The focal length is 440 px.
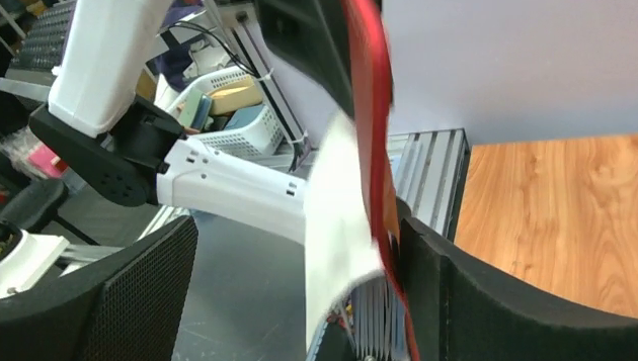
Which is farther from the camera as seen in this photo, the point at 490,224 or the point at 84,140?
the point at 490,224

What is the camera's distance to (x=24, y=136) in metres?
3.218

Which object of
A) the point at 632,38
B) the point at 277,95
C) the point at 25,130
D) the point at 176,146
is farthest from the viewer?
the point at 25,130

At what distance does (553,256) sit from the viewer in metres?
0.483

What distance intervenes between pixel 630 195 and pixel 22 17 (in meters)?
4.706

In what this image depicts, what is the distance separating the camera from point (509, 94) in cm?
62.3

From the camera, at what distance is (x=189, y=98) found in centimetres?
97.5

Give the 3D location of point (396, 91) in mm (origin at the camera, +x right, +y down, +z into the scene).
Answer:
(123, -142, 692)

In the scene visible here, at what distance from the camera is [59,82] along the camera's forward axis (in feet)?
1.171

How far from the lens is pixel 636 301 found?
1.364 feet

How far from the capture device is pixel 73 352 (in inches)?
2.88

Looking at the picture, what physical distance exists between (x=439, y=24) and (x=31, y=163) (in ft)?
10.520

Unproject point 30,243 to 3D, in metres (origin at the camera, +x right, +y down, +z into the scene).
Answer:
(-0.574, 0.125, 0.859)

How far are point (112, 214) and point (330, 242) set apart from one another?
2799 mm

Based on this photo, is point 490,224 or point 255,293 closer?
point 490,224

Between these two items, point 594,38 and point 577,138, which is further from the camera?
point 577,138

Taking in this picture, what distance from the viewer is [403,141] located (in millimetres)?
734

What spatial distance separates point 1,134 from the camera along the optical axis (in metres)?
3.436

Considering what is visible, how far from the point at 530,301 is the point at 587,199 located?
1.708 feet

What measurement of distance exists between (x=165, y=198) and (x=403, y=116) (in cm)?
43.3

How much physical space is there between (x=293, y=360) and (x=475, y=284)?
18.75 inches

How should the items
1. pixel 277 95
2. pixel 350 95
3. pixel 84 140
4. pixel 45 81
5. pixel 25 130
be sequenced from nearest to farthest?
pixel 350 95 < pixel 84 140 < pixel 45 81 < pixel 277 95 < pixel 25 130

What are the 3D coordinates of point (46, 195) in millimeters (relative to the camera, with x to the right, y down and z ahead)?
(-1124, 62, 1773)
